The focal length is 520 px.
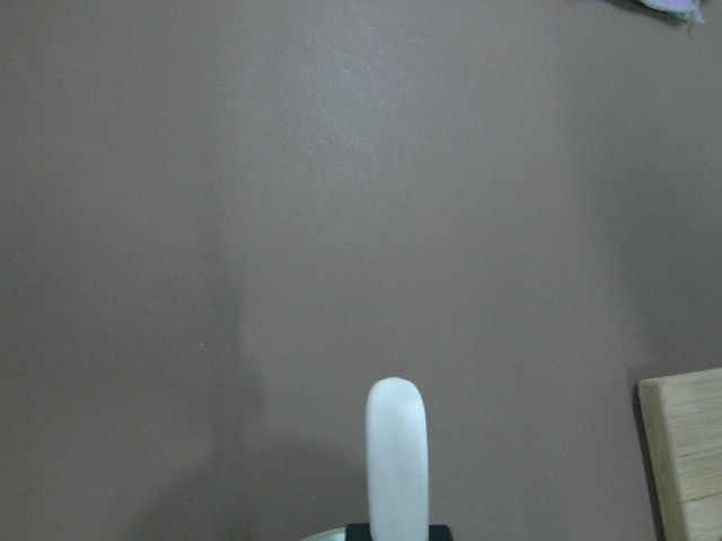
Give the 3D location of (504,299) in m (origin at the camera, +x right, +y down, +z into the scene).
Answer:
(0.080, 0.015, 0.291)

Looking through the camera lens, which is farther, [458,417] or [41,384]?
[458,417]

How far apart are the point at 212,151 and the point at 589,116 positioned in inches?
9.31

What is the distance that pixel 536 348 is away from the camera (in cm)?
29.0

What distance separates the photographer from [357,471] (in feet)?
0.809

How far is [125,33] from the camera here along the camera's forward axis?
10.00 inches

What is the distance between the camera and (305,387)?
247mm

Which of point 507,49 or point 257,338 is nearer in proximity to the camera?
point 257,338

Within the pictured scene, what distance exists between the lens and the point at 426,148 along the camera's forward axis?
29.4 cm

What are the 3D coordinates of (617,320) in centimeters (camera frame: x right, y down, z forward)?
(15.2, 2.8, 31.1)

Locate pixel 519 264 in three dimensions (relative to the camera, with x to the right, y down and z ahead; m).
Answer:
(0.090, -0.005, 0.298)

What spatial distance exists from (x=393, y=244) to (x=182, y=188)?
10.8 centimetres

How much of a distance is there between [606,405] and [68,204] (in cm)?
29.6

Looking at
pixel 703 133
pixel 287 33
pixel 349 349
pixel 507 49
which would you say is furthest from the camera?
pixel 703 133

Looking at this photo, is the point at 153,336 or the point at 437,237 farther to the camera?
the point at 437,237

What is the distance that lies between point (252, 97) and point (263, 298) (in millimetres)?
104

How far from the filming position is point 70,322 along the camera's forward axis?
22.2 cm

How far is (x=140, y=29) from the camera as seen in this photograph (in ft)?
0.841

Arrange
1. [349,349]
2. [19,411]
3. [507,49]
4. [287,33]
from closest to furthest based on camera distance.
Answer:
[19,411]
[349,349]
[287,33]
[507,49]

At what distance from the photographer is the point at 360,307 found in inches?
10.39

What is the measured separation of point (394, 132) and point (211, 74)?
0.327ft

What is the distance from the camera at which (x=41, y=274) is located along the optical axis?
223 mm
